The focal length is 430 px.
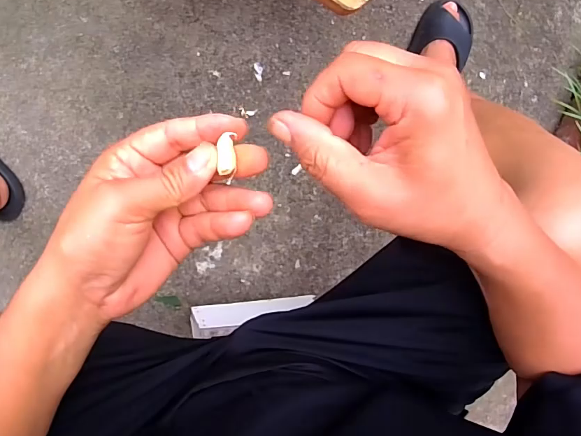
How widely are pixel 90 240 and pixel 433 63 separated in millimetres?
203

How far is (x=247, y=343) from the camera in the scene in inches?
19.00

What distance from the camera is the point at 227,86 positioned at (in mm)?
701

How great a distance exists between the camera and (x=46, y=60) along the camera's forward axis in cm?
62.7

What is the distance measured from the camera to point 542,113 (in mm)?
830

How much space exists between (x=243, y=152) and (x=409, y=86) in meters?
0.102

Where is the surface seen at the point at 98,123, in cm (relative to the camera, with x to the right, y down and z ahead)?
(-32.8, -16.0, 67.3)

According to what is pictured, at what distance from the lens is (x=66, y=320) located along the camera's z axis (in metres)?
0.233

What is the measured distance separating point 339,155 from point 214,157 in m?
0.071

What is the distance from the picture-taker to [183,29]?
26.16 inches

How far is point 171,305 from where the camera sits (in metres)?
0.771

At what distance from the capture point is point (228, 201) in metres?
0.254

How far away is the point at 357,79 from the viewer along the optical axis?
19.8 centimetres

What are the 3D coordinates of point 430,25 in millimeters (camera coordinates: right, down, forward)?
(267, -347, 710)

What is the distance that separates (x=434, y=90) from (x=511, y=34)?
31.21 inches

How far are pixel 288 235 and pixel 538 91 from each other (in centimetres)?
65.1

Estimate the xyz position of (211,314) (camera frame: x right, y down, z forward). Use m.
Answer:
(-0.136, 0.170, 0.732)
